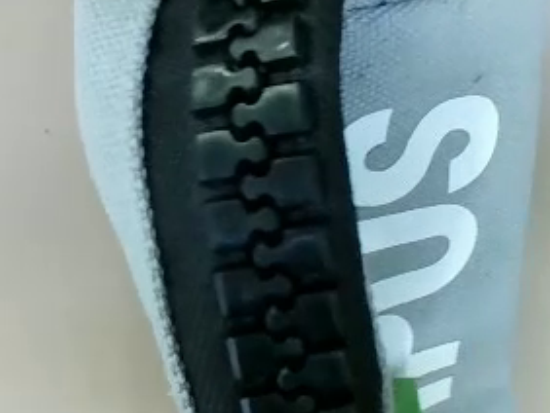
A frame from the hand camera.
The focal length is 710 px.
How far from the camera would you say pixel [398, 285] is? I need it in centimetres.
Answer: 14.9 centimetres
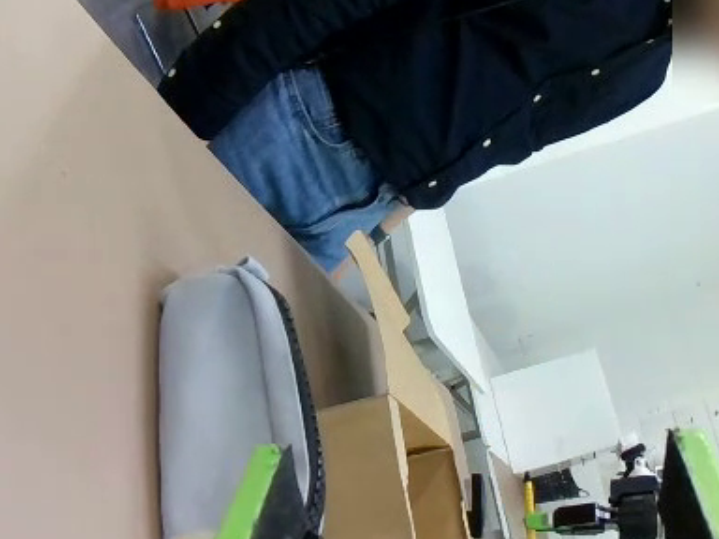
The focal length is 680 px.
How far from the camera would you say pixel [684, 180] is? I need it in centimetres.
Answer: 243.1 centimetres
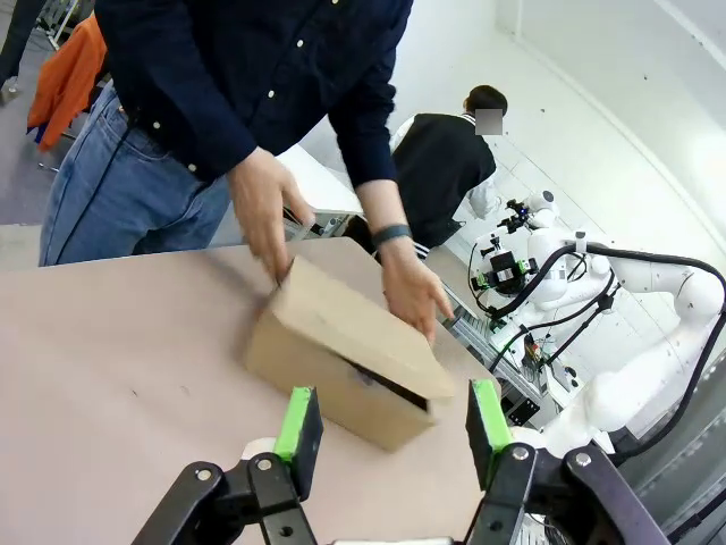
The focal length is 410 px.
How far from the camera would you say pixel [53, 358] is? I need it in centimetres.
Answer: 28.0 centimetres
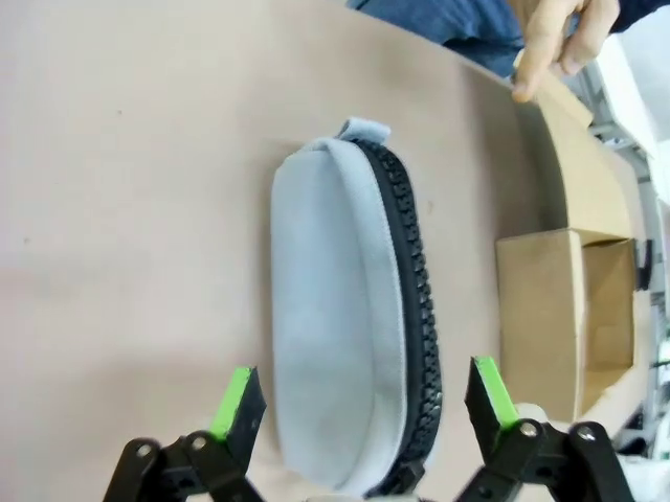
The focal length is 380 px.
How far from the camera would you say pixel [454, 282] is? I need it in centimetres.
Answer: 33.0 centimetres
